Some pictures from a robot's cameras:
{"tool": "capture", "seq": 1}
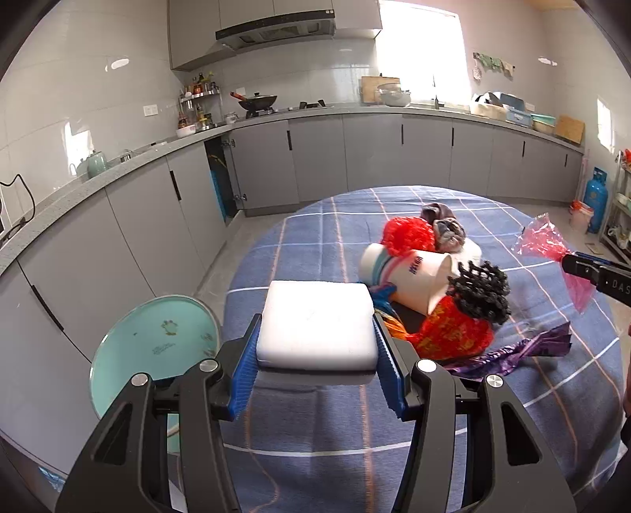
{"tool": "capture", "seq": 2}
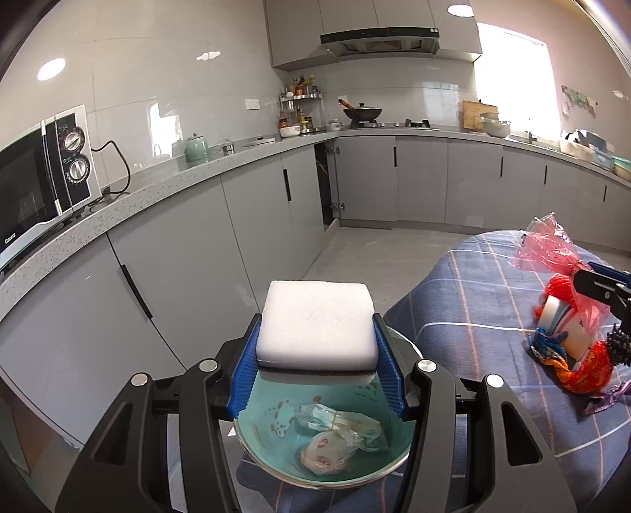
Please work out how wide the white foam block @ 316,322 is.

I'd say 2 inches.

